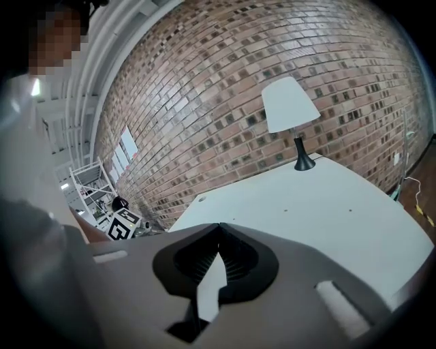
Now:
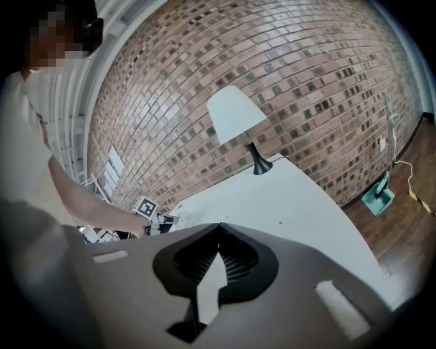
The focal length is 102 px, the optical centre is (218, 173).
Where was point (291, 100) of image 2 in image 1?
[330, 105]
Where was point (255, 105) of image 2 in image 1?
[311, 101]
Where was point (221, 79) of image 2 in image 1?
[269, 70]
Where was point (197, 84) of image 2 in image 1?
[243, 71]
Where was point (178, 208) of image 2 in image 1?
[200, 202]
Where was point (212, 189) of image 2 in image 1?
[242, 183]
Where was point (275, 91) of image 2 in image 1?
[317, 93]
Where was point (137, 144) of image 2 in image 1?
[159, 126]
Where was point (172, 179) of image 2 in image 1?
[195, 169]
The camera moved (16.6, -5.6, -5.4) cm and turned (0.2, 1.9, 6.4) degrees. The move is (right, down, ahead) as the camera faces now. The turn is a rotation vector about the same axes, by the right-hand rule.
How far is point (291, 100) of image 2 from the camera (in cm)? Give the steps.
Match in image 1: (330, 105)
Lens distortion: too large to triangulate
Estimated depth ≈ 38.4 cm
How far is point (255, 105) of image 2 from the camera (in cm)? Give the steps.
Match in image 1: (311, 101)
Lens distortion: too large to triangulate
Estimated depth ≈ 31.4 cm
